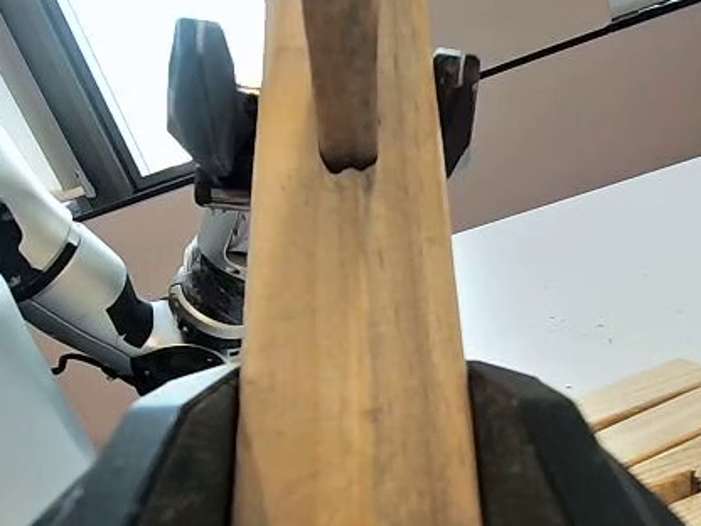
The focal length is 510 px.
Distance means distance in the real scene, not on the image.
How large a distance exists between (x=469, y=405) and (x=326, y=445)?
0.03 metres

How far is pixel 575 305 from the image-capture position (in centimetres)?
48.5

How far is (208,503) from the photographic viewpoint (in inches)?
2.91

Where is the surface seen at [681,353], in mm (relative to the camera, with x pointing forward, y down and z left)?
(361, 66, -244)

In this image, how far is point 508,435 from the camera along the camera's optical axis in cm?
7.2

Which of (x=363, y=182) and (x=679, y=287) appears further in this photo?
(x=679, y=287)

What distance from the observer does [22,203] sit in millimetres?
327

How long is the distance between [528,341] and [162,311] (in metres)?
0.31

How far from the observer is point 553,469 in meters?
0.06

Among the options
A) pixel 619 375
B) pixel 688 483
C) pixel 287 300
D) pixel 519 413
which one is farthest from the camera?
pixel 619 375

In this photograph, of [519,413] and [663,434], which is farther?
[663,434]

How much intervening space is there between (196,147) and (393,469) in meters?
0.17

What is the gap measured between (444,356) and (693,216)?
2.055ft

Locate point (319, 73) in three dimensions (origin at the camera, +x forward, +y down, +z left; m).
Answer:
(0.099, -0.033, 0.005)

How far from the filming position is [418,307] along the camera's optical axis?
0.09 meters

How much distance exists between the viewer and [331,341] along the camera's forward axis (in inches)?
3.51

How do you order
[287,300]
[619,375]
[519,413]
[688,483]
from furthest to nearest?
[619,375] → [688,483] → [287,300] → [519,413]

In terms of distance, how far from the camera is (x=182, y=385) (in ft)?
0.28

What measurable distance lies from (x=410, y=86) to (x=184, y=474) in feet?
0.29

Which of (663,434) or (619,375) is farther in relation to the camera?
(619,375)

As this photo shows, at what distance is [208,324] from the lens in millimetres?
402

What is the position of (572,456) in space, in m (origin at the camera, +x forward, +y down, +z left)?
(0.063, 0.025, -0.029)

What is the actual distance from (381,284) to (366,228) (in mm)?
12
